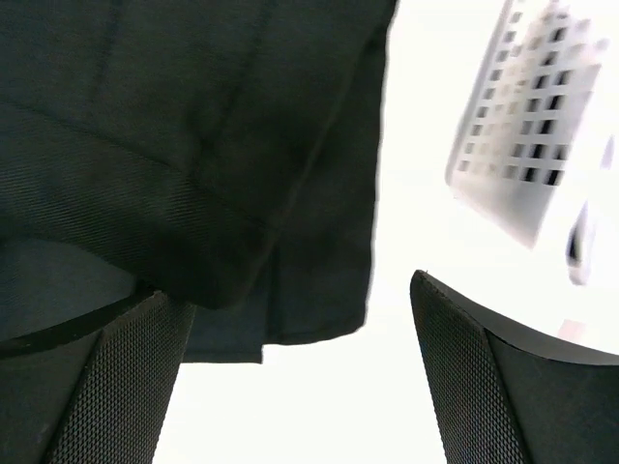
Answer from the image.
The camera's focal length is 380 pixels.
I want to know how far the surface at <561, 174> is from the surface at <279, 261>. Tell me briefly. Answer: That's roughly 13.2 centimeters.
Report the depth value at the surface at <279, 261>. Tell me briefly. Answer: It's about 20.2 centimeters away.
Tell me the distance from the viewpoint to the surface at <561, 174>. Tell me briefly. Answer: Roughly 13.5 centimeters.
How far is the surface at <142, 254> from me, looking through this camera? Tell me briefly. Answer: 12.3 centimeters or so.
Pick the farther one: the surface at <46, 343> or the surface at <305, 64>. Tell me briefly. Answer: The surface at <305, 64> lies farther out.
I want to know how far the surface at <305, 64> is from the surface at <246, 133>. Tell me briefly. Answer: Roughly 3.5 centimeters.
